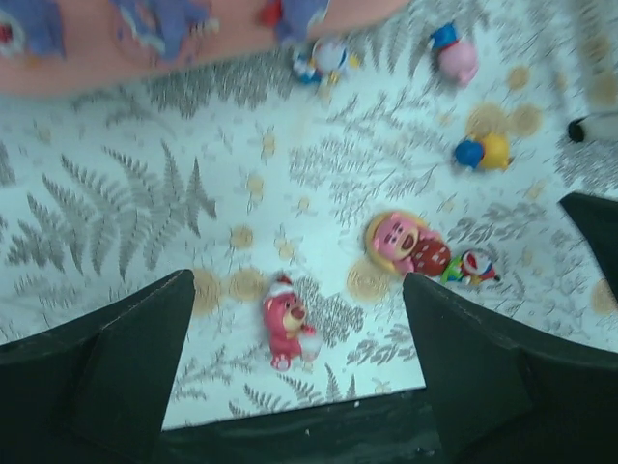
closer to camera (the spot at pixel (535, 312) vs the spot at pixel (440, 262)) - the spot at pixel (440, 262)
the spot at pixel (228, 426) z distance from camera - 32.3 centimeters
point-to-point distance the spot at pixel (228, 426)–the spot at pixel (181, 199) - 19.6 centimeters
